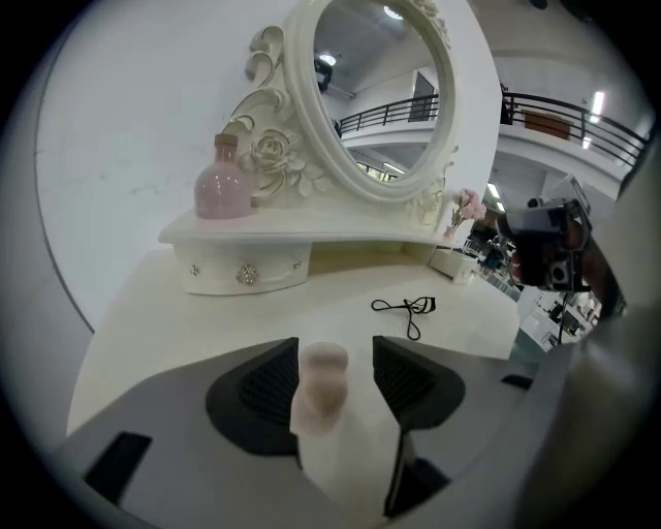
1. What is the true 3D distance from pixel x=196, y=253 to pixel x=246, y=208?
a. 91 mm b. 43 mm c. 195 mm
a
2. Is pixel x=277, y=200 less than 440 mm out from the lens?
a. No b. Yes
b
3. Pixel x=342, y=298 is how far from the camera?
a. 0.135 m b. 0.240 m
b
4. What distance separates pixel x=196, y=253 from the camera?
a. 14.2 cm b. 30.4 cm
a
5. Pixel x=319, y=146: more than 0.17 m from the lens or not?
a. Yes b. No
a
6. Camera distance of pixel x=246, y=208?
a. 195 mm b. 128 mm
a
